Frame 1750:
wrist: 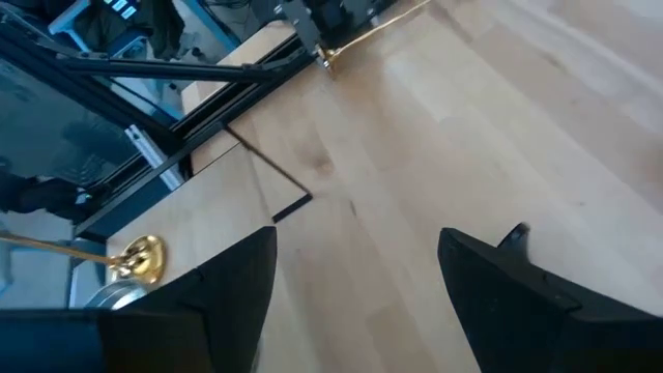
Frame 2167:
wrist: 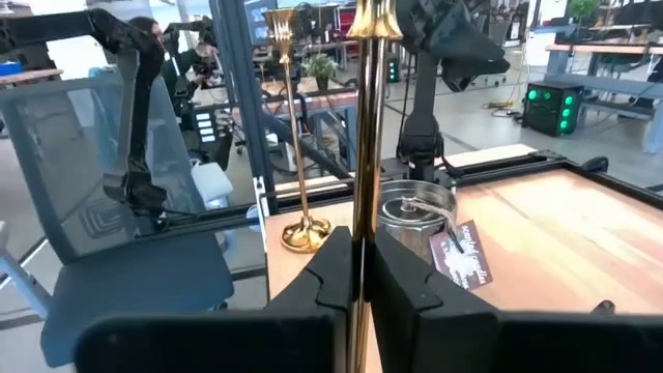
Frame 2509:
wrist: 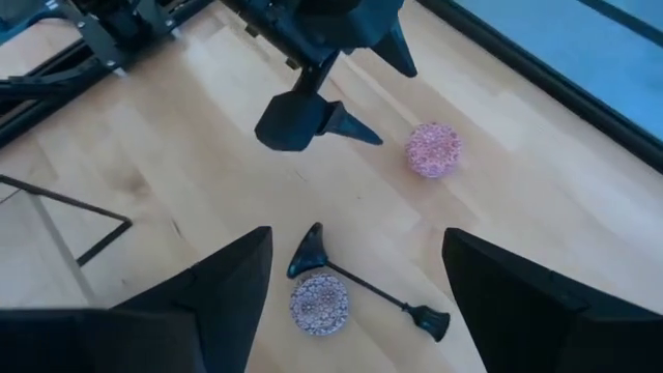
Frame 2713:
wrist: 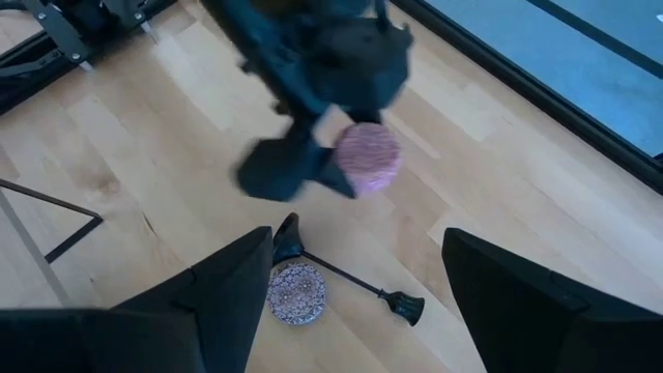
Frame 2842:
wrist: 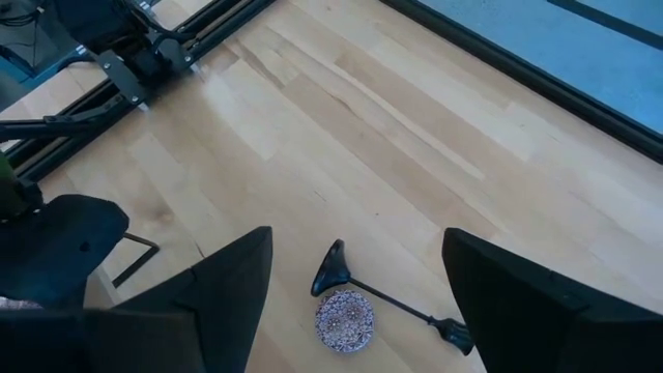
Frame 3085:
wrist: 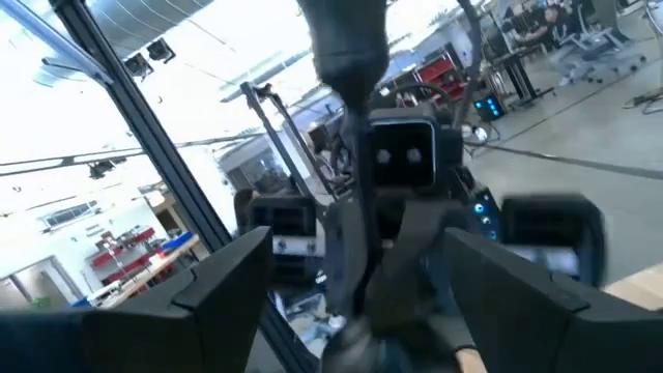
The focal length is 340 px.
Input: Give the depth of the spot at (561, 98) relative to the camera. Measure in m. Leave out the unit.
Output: 4.873
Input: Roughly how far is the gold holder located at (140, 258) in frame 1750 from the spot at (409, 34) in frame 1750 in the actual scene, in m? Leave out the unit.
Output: 0.463
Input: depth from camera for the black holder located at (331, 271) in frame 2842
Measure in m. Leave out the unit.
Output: 0.359
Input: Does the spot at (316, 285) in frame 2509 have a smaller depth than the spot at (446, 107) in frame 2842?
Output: Yes
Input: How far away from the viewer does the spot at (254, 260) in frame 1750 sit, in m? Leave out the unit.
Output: 0.082
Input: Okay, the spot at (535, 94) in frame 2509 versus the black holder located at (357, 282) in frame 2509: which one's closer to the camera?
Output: black holder located at (357, 282) in frame 2509
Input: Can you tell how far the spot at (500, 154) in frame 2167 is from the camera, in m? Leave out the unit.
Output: 0.936
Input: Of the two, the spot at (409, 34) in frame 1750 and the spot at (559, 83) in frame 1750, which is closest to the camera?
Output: spot at (559, 83) in frame 1750
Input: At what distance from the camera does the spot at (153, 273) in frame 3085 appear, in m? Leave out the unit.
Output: 3.979
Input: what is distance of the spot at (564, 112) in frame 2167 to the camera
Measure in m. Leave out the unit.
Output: 3.314
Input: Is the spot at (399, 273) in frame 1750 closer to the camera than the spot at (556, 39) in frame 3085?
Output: Yes
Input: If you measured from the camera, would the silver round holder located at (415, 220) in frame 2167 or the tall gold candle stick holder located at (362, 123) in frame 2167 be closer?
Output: tall gold candle stick holder
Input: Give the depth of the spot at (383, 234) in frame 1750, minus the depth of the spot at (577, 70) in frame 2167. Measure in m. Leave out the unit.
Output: -3.143
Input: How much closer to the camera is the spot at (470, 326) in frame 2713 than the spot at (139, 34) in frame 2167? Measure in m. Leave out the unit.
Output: 0.509
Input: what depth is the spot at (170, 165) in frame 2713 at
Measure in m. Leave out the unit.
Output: 0.445
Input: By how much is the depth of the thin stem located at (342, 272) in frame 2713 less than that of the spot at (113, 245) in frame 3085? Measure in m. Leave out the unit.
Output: 3.800
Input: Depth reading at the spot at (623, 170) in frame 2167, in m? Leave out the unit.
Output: 2.632
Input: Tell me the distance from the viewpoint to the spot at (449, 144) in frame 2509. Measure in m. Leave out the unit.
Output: 0.392
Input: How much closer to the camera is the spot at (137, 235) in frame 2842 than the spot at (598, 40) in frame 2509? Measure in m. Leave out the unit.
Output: 0.930
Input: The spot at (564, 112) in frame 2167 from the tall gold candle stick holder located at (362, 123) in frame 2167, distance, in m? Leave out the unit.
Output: 4.041
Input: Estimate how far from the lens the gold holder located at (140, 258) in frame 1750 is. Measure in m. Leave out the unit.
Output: 0.331
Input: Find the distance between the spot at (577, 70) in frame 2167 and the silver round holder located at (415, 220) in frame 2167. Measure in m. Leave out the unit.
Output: 4.344
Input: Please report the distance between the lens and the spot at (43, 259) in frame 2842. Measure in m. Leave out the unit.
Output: 0.179
